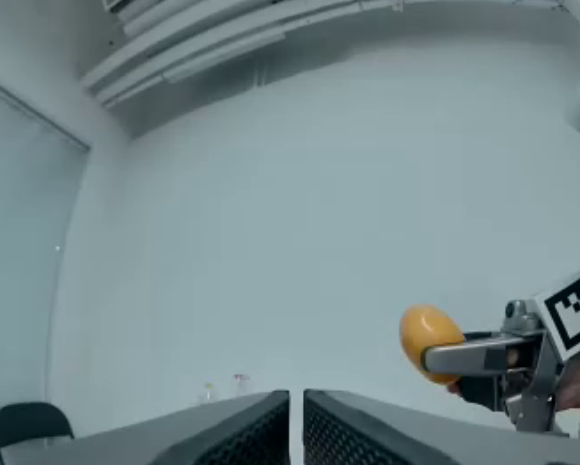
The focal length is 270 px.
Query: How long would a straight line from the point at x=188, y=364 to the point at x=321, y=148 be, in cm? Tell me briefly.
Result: The distance is about 119.1 cm.
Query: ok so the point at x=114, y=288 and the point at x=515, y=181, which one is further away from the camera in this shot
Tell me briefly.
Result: The point at x=114, y=288 is more distant.
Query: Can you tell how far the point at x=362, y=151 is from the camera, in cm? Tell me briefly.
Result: Its depth is about 117.8 cm.
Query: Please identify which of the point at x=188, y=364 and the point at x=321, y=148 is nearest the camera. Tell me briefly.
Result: Going with the point at x=188, y=364.
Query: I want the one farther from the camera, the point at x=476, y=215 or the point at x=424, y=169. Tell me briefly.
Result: I think the point at x=424, y=169.
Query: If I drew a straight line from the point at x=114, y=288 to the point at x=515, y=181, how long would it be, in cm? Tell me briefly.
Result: Around 212.3 cm.
